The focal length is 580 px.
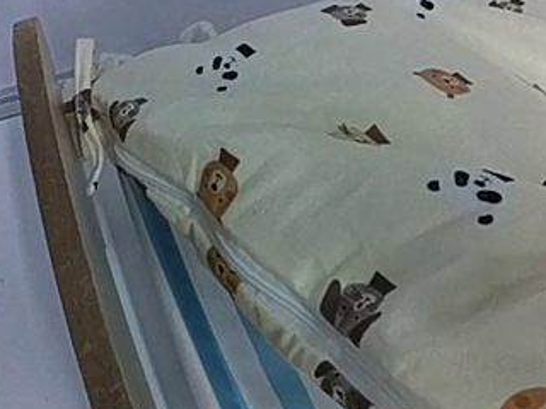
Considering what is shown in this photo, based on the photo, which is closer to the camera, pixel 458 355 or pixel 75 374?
pixel 458 355

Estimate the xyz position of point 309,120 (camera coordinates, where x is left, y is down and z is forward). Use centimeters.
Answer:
(-1.7, -3.9, 26.7)

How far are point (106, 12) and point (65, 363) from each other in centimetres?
34.0

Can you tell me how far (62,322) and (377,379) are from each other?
33.4 cm

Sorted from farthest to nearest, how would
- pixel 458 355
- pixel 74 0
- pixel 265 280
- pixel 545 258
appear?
pixel 74 0 > pixel 265 280 > pixel 545 258 > pixel 458 355

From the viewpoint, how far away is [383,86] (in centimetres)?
28.1

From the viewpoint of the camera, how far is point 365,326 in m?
0.185

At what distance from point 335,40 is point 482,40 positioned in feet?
0.332

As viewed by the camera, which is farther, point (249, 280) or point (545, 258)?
point (249, 280)

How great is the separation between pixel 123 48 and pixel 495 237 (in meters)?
0.501

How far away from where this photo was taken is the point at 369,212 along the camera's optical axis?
215 mm

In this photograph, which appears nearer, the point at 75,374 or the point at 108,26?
the point at 75,374

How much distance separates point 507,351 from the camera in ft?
0.510

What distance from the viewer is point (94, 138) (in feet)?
1.062

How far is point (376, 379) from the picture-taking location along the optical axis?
177mm

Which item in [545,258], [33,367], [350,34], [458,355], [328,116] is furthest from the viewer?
[33,367]

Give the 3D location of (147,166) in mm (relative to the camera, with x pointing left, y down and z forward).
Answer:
(63, -19, 285)

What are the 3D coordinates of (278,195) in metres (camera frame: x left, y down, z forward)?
(-0.002, -0.004, 0.232)

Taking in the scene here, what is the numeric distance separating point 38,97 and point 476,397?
196mm

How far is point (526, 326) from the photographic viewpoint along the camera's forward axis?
0.529 feet

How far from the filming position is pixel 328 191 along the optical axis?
8.87 inches

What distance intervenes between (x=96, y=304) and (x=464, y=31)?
0.275m

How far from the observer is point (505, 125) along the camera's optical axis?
275mm
